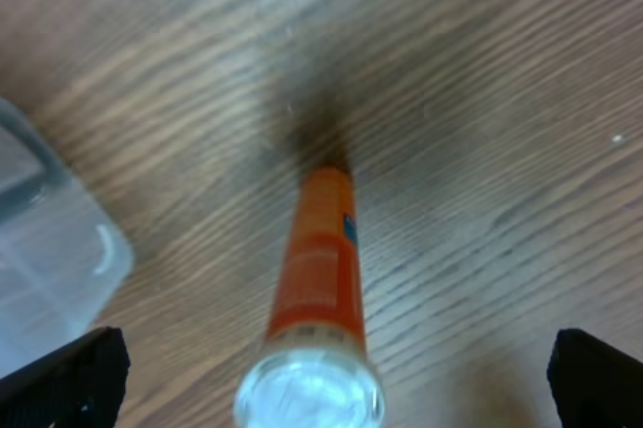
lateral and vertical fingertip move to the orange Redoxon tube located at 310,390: left: 0.5 cm / down: 1.3 cm
